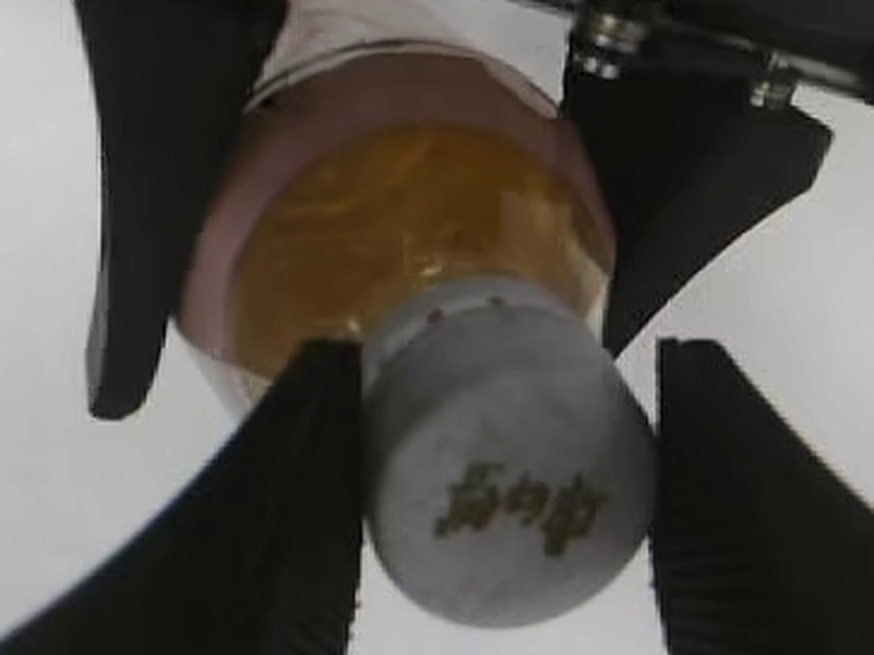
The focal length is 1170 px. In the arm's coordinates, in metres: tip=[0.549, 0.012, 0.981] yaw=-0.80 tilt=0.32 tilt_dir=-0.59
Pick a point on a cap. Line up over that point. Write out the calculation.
Cap: pixel (510, 478)
Where the gripper would land: (513, 436)
Error right in the picture: about -0.004 m
Error up in the picture: about 0.003 m
Picture right, in the arm's axes = (cos(yaw), sin(yaw)) = (cos(-0.80), sin(-0.80)) = (0.697, -0.717)
Picture up, in the arm's axes = (-sin(yaw), cos(yaw)) = (0.717, 0.697)
Move = error right * picture right + error up * picture up = -0.004 * (0.697, -0.717) + 0.003 * (0.717, 0.697) = (-0.001, 0.005) m
Goal = tip + move = (0.549, 0.012) + (-0.001, 0.005) = (0.548, 0.017) m
Distance to move = sqrt((-0.001)^2 + 0.005^2) = 0.005 m
Lined up before moving (within 0.02 m)? 0.005 < 0.02, so yes
